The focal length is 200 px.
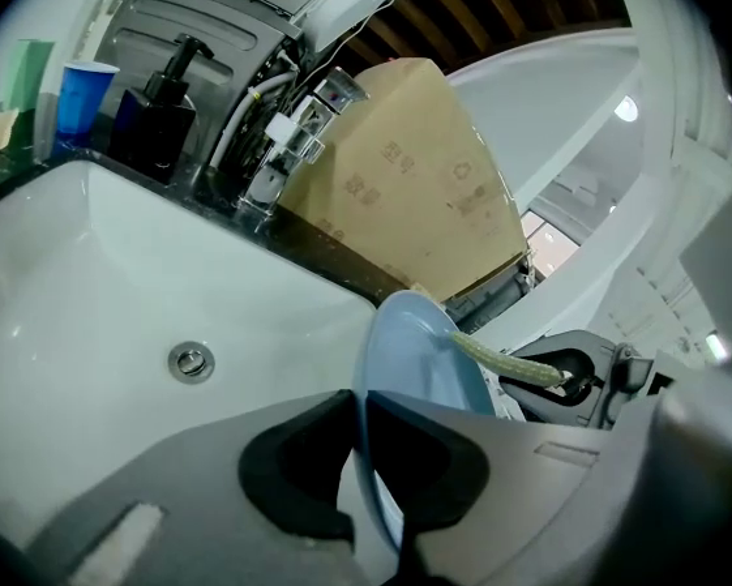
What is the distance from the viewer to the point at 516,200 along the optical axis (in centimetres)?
59.5

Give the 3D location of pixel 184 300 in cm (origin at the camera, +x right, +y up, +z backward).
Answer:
(-23.1, -1.0, -19.4)

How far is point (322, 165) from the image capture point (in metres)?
0.255

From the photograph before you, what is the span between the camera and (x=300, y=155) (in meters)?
0.188

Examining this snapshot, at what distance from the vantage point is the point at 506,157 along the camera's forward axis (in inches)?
24.96

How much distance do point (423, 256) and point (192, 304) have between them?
16.71 inches

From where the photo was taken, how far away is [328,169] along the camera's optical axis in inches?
10.25

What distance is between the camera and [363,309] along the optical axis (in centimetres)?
31.5

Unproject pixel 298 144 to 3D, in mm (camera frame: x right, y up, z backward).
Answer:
(-72, 164, -178)

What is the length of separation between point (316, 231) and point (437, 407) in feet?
0.983

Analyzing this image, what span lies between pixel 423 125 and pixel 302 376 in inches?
15.87

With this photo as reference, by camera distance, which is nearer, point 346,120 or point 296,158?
point 296,158

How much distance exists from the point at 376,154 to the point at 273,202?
0.163 m

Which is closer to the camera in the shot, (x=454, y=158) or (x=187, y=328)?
(x=187, y=328)

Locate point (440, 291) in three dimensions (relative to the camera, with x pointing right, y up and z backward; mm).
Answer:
(209, 4, -540)

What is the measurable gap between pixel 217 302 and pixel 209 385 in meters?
0.108

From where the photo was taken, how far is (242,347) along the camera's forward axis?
0.238 metres

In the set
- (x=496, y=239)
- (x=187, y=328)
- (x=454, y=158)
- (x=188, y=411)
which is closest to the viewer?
(x=188, y=411)

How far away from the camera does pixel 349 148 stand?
0.242m

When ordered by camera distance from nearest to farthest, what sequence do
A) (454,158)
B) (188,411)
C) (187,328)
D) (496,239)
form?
(188,411) < (187,328) < (454,158) < (496,239)

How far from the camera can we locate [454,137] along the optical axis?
0.791 ft

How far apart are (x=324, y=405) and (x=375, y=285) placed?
26.4 centimetres

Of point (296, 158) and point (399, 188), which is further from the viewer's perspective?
point (399, 188)
